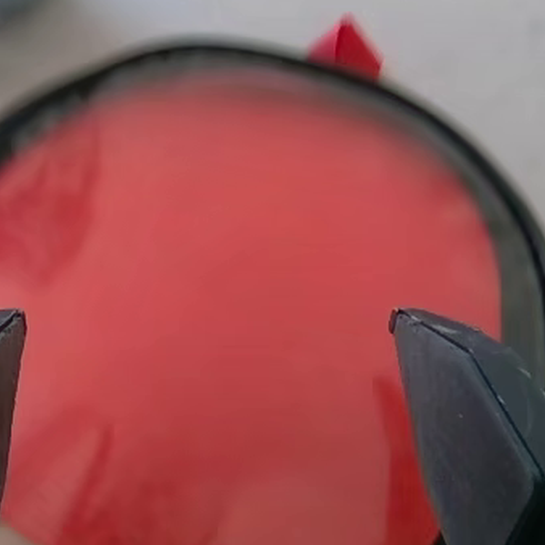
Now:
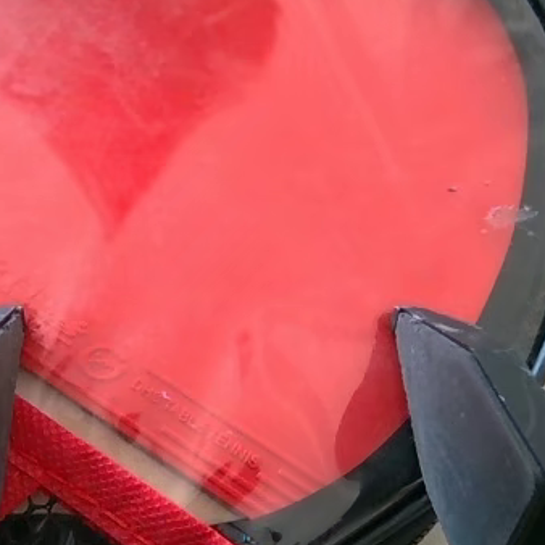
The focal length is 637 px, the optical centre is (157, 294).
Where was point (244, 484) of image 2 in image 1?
out of view
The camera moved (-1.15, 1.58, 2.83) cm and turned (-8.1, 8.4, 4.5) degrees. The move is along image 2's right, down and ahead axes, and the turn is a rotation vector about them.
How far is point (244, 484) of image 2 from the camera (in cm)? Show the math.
In image 1: out of view, so can't triangulate
Estimated depth ≈ 12.2 cm
